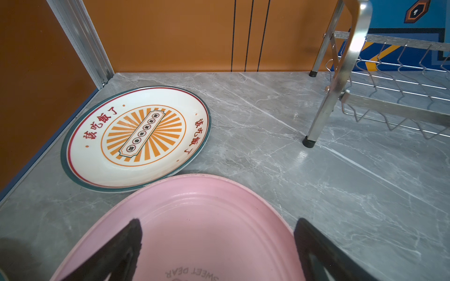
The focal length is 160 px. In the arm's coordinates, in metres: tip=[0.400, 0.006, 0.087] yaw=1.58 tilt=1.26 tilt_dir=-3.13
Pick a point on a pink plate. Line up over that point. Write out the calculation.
Pink plate: at (194, 211)
Going straight down, the gripper lands at: (217, 258)
Gap right in the picture ≈ -0.025 m
Gap up in the picture ≈ 0.039 m
Picture right, in the arm's axes = (cos(yaw), sin(yaw)) = (cos(1.58), sin(1.58)) = (-0.009, 1.000)
Picture up, in the arm's axes = (-sin(yaw), cos(yaw)) = (-1.000, -0.009)
Move = gap right × picture right + gap up × picture up = -0.025 × (-0.009, 1.000) + 0.039 × (-1.000, -0.009) = (-0.039, -0.025) m
Target = tip + move = (0.400, 0.006) + (-0.039, -0.025) = (0.361, -0.019) m
Length of the move = √((-0.039)² + (-0.025)²) = 0.046 m
Lined up before moving (within 0.02 m)? 0.046 ≥ 0.02, so no
